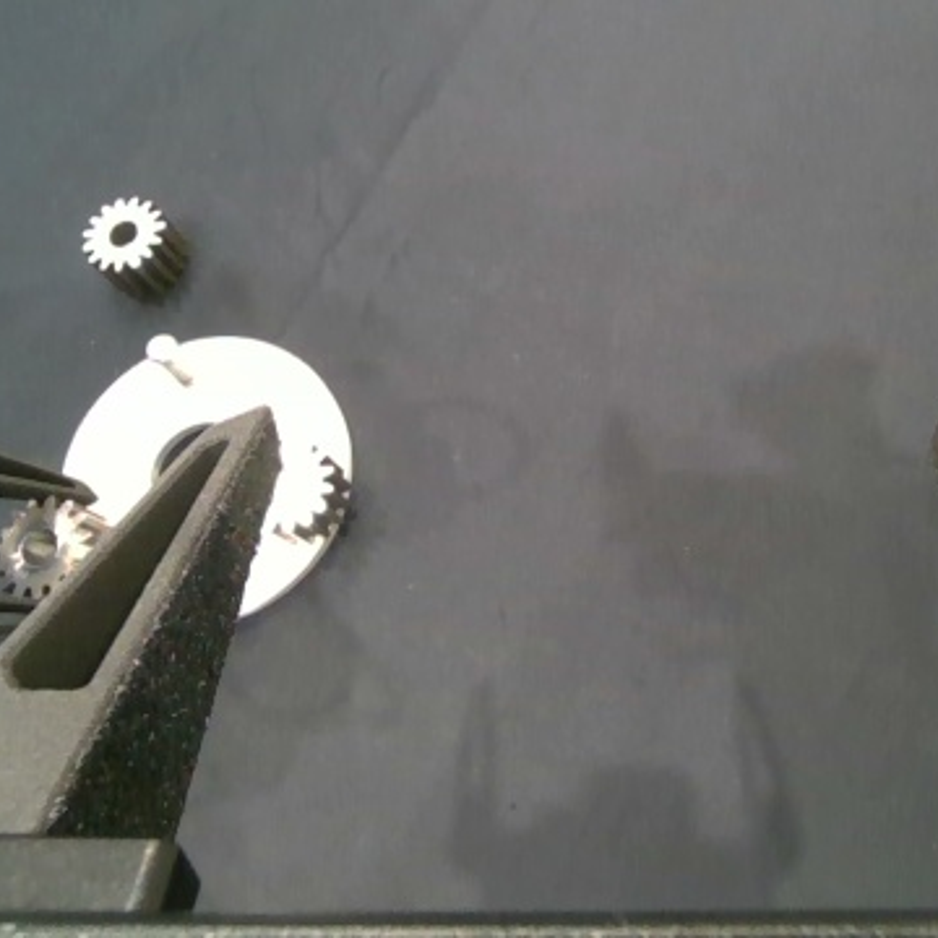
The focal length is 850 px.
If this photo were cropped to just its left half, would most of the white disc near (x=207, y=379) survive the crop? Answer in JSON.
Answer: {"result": "yes"}
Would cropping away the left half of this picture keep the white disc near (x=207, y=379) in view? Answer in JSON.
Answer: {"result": "no"}
